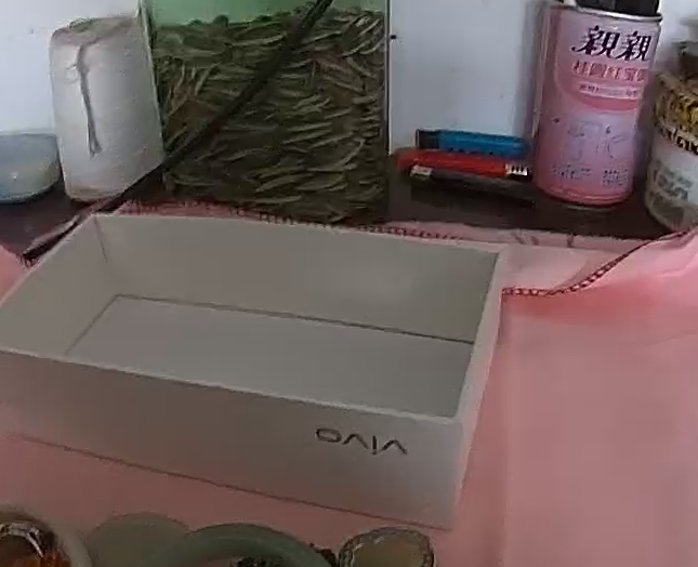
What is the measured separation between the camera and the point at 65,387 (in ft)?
0.694

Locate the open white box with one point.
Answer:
(236, 382)

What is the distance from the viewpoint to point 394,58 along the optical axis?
16.20 inches

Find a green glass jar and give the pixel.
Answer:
[270,78]

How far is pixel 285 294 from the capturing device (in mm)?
283

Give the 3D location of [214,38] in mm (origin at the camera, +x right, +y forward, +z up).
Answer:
(-62, 281, 111)

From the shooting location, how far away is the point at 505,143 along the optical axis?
41.6 cm

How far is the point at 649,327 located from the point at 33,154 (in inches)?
16.73

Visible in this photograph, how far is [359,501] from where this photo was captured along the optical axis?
195mm

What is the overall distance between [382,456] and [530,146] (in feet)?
0.958

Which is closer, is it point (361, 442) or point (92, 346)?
point (361, 442)

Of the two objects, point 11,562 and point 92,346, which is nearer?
point 11,562

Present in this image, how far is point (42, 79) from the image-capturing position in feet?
1.492

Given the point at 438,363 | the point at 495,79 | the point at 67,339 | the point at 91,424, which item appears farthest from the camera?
the point at 495,79

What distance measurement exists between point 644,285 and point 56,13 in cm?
42.4

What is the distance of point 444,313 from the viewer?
0.262 meters

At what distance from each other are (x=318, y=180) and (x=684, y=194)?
198 millimetres

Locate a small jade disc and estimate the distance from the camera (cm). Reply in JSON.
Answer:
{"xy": [139, 540], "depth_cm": 18.8}

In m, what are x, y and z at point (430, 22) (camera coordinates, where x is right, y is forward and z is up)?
(0.045, 0.393, 0.166)

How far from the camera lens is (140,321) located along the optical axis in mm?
294
